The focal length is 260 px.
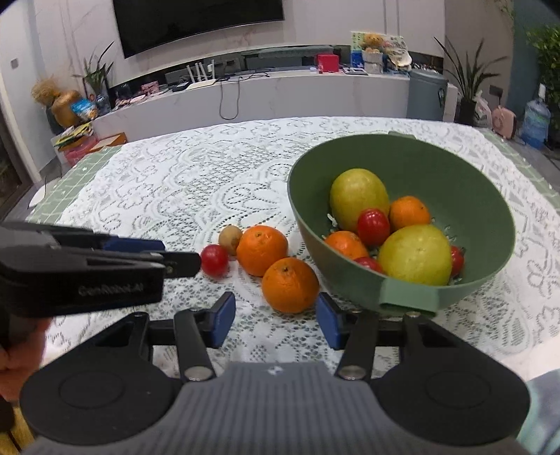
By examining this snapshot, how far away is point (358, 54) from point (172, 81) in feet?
4.534

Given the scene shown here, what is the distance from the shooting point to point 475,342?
6.21 inches

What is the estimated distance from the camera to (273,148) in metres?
0.428

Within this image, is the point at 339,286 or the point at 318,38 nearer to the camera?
the point at 339,286

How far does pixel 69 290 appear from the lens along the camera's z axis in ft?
0.242

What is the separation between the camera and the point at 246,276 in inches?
9.49

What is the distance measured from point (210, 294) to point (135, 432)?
7.88 inches

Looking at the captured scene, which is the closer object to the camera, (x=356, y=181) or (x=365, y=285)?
(x=365, y=285)

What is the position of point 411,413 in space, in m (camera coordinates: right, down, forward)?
(0.028, 0.037, 0.040)

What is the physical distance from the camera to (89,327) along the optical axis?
207 millimetres

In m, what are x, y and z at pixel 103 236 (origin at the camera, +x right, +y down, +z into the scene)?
(-0.128, 0.001, 0.164)

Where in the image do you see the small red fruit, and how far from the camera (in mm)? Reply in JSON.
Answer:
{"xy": [214, 261], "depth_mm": 232}

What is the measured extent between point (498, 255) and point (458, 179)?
10.4 cm

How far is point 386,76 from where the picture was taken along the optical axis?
1.339 metres

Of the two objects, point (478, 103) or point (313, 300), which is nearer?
point (313, 300)

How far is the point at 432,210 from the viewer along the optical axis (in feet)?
0.829

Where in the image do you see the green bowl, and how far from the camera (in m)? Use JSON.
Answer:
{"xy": [466, 182], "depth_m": 0.209}

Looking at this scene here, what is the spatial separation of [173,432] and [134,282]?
0.277 feet

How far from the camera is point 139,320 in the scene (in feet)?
0.266
